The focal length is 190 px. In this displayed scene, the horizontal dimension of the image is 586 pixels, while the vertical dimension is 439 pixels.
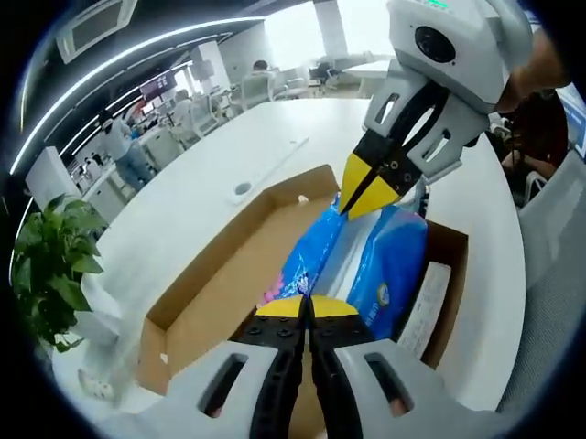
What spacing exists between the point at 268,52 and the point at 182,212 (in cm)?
562.3

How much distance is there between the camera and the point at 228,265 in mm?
269

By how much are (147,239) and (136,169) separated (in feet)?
7.386

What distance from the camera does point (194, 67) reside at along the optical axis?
7.579ft

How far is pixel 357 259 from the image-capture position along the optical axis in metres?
0.135

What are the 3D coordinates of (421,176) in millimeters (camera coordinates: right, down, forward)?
(76, -23, 105)

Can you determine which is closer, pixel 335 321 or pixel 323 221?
pixel 335 321

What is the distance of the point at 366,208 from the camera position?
130 mm

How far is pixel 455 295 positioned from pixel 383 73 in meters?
2.258

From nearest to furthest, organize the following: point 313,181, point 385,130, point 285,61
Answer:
point 385,130, point 313,181, point 285,61

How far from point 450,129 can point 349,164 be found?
7.8 cm

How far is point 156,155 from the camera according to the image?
2138 mm

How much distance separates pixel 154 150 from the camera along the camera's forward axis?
6.872 ft

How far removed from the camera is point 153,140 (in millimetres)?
2035

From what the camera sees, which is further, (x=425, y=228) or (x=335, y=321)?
(x=425, y=228)

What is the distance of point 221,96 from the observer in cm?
218.2

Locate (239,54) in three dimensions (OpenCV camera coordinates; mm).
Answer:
(-1876, -4760, 4183)

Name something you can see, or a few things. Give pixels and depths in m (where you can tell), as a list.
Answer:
- open cardboard shoe box (224,288)
- blue soft pack (380,265): 0.129 m
- table (211,174): 0.523 m
